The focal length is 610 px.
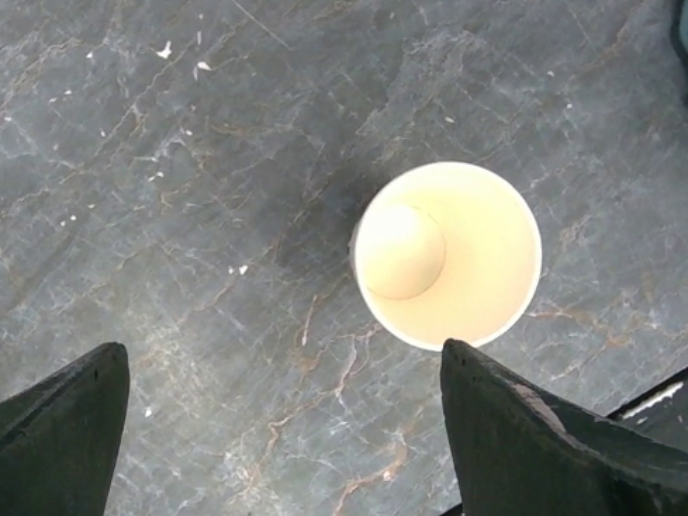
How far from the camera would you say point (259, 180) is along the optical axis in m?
0.384

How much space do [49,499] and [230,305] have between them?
0.291m

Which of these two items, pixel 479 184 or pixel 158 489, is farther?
pixel 158 489

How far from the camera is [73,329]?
0.370 metres

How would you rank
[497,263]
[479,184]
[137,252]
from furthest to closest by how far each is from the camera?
[137,252], [497,263], [479,184]

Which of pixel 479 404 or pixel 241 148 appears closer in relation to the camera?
pixel 479 404

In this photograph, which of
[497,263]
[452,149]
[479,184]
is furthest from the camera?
[452,149]

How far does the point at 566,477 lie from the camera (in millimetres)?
83

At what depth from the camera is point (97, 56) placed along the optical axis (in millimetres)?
367

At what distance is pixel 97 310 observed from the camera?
372 millimetres

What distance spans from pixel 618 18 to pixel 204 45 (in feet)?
0.874

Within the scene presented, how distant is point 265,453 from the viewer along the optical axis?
390 millimetres

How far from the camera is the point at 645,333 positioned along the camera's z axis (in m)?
0.424

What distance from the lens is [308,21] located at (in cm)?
38.5

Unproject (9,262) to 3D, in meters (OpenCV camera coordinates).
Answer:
(-0.210, 0.003, 0.363)

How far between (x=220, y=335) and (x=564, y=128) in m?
0.260

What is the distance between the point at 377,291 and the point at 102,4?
9.72 inches

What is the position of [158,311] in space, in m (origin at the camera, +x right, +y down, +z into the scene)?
(-0.119, 0.034, 0.378)

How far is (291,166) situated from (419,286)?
0.365ft

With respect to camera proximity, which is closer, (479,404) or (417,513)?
(479,404)

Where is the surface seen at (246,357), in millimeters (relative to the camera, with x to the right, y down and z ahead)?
(-63, 65, 387)

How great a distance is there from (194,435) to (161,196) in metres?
0.155

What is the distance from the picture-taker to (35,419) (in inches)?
3.59
